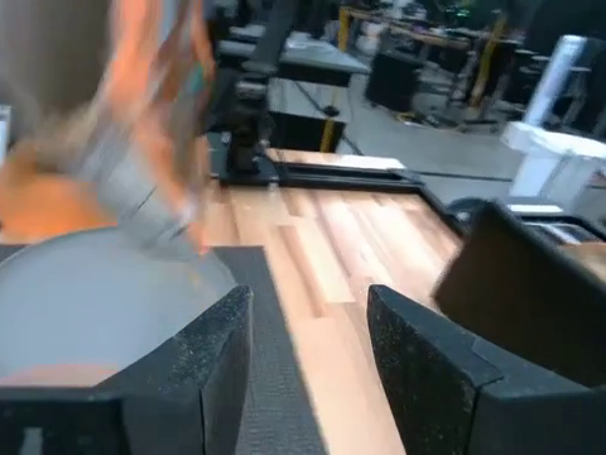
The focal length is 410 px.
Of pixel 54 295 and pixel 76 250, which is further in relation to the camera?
pixel 76 250

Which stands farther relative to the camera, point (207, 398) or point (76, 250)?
point (76, 250)

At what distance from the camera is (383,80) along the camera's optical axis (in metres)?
4.45

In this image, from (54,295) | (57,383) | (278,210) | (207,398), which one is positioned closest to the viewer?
(207,398)

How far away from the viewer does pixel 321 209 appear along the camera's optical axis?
72.9cm

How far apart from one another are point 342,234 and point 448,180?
273.1 centimetres

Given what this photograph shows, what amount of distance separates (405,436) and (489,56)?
4.86 m

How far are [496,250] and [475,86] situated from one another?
14.910ft

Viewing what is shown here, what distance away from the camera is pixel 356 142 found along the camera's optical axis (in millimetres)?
3504

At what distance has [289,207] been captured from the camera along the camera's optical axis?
2.329 feet

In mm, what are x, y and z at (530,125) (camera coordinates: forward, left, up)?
(4072, -2193, 981)

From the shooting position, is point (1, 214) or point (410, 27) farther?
point (410, 27)

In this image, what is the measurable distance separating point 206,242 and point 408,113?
4197 millimetres

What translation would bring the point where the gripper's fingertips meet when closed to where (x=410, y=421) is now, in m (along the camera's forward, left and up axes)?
(-0.026, -0.019, -0.020)

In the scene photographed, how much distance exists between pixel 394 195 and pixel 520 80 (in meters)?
4.68

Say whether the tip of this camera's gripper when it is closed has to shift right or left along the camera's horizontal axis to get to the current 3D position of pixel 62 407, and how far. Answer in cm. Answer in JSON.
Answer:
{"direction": "left", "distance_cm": 2.4}

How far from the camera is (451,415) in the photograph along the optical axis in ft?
0.23

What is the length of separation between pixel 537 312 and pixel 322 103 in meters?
1.38

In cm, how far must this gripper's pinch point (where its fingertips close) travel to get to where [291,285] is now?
43.2

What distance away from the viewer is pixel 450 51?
4638mm

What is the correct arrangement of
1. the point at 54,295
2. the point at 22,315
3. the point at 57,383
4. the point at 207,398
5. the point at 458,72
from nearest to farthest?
the point at 207,398 < the point at 57,383 < the point at 22,315 < the point at 54,295 < the point at 458,72

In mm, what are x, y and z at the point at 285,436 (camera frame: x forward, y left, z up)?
(357, 15, -184)

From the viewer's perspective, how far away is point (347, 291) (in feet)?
1.81

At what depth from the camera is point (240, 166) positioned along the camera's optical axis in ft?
2.42

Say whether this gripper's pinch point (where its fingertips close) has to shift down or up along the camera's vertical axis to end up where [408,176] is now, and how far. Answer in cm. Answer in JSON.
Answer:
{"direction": "up", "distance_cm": 12.9}

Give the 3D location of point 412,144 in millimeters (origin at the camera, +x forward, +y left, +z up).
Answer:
(3696, -963, 734)

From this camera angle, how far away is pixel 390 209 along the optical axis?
784 millimetres
